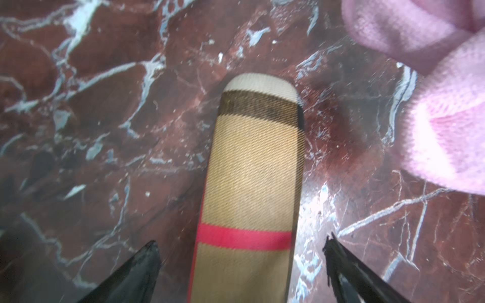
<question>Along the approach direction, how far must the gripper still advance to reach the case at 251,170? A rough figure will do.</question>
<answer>0.02 m</answer>
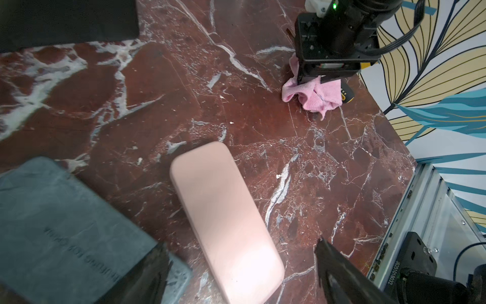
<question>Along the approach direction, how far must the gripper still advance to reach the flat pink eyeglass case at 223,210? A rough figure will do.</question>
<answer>0.07 m</answer>
